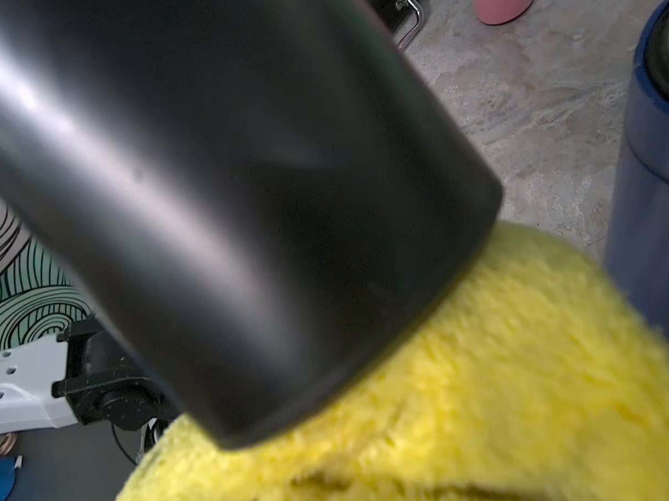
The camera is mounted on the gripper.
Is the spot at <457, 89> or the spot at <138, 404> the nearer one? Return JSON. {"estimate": "spot at <138, 404>"}
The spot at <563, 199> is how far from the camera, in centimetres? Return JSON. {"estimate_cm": 32.3}
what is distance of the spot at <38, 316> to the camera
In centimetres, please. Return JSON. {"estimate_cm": 60.4}
